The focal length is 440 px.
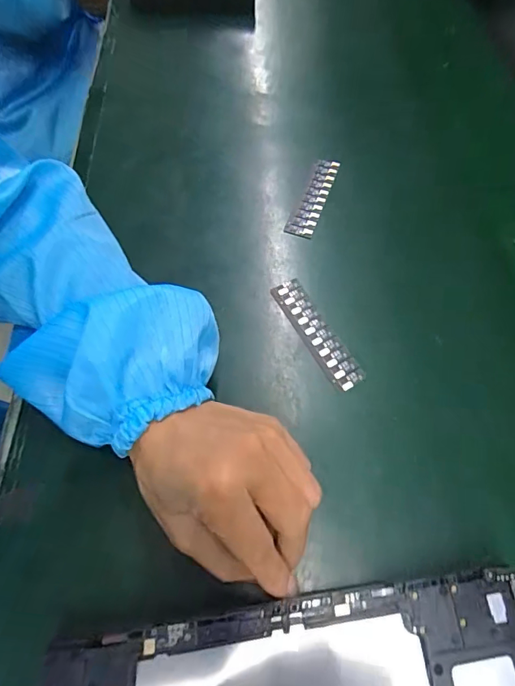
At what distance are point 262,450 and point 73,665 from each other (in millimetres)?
131

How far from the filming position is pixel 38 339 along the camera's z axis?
10.71 inches

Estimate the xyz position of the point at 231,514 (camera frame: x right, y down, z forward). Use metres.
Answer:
(-0.011, 0.080, 0.220)

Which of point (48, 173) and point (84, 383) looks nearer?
point (84, 383)

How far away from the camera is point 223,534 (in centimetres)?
22.5

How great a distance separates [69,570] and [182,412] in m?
0.11

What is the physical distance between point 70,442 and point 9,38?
540 millimetres

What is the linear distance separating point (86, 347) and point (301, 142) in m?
0.36

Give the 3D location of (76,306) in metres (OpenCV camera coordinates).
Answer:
(-0.102, -0.023, 0.262)

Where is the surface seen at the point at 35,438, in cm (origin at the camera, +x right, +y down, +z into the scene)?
(-13.9, 5.8, 30.2)

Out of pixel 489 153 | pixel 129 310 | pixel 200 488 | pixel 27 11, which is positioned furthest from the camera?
pixel 489 153

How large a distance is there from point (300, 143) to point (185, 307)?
1.017 feet

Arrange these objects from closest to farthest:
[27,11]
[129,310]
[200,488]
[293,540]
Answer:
[200,488] < [293,540] < [129,310] < [27,11]

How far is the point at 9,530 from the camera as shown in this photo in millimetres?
284

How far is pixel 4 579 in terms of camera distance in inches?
10.78

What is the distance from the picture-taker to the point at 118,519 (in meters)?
0.29

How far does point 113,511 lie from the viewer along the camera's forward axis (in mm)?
289

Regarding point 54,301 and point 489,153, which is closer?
point 54,301

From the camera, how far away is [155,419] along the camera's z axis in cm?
25.5

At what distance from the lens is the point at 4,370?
0.945 feet

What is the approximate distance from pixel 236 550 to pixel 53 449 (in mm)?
142

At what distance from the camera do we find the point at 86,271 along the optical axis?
27.8 centimetres
